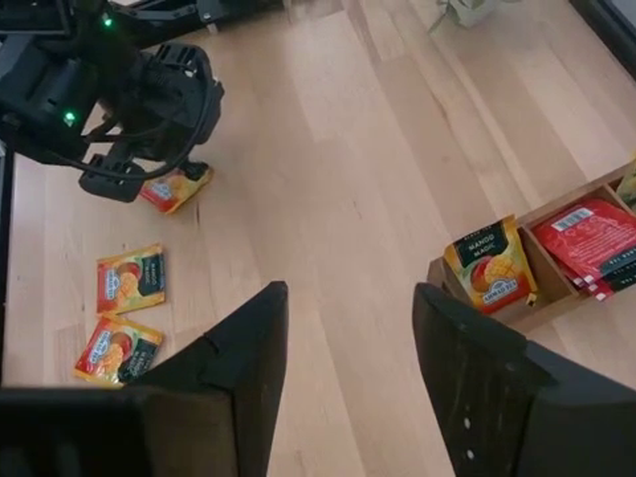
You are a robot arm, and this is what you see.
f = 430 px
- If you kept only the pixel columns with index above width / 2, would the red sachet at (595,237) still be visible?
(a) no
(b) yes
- (b)
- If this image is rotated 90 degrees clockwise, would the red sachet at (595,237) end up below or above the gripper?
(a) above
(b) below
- (b)
